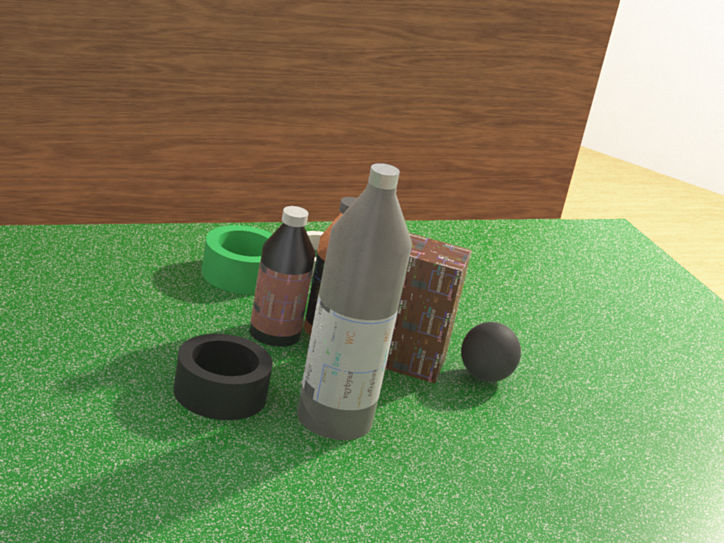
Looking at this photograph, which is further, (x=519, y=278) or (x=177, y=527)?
(x=519, y=278)

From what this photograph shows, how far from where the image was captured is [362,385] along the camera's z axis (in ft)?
4.72

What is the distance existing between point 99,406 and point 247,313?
0.970 ft

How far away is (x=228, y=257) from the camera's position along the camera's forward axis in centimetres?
170.7

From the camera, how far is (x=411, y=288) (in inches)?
61.70

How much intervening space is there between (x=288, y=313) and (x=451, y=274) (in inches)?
8.18

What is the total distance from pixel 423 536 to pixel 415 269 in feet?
1.14

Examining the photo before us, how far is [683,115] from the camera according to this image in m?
4.75

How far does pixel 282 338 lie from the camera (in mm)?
1619

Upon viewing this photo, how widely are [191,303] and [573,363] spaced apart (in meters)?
0.50

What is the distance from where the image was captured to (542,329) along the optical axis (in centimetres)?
179.2

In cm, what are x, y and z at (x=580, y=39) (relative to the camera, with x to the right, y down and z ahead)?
(37.0, -39.2, 222.4)

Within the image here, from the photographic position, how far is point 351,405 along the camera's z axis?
1.45 metres

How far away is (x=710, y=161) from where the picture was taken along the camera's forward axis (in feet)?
15.62

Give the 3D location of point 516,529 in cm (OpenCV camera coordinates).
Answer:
(16.2, 27.1, 137.8)

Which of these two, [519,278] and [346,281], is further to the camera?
[519,278]
